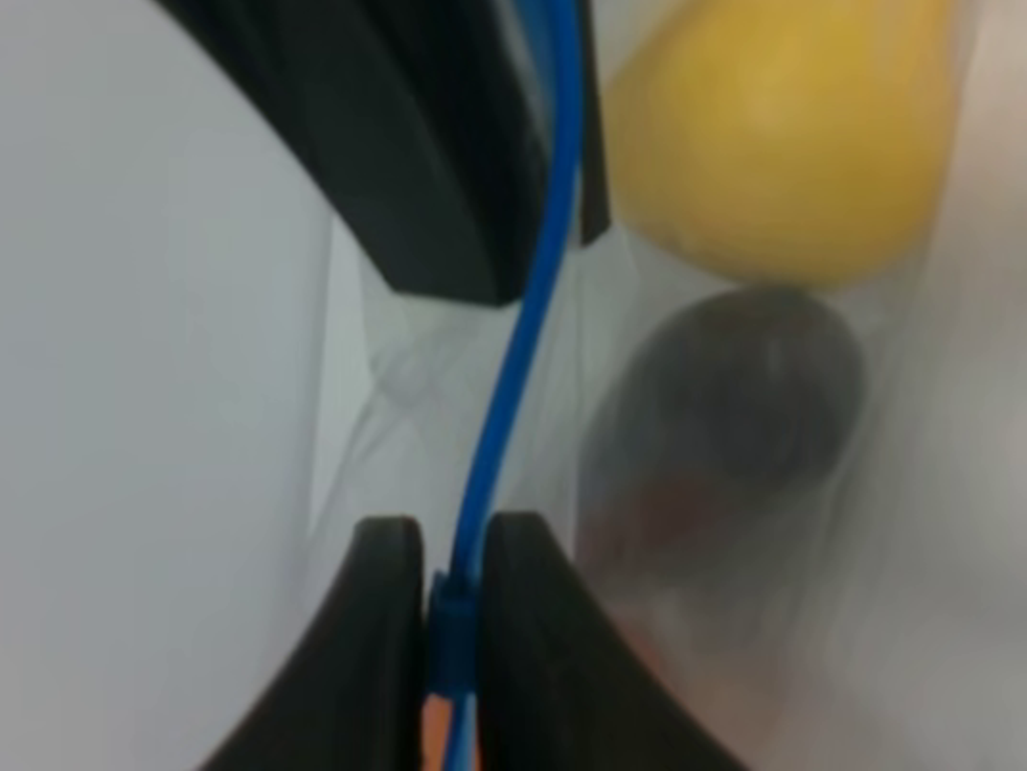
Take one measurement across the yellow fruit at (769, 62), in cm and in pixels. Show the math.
Actual span ≈ 6.2 cm
Opposite edges: (633, 54), (956, 73)
Span in pixels = √((956 - 633)² + (73 - 54)²) = 324 px
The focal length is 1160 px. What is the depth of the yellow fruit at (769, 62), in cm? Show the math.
Depth = focal length × actual span / span in pixels = 1160 × 6.2 / 324 = 22.2 cm
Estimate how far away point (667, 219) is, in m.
0.231
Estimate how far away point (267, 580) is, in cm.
51.9
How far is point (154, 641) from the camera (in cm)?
49.7
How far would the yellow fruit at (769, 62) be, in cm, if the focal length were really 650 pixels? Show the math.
Depth = focal length × actual span / span in pixels = 650 × 6.2 / 324 = 12.4 cm
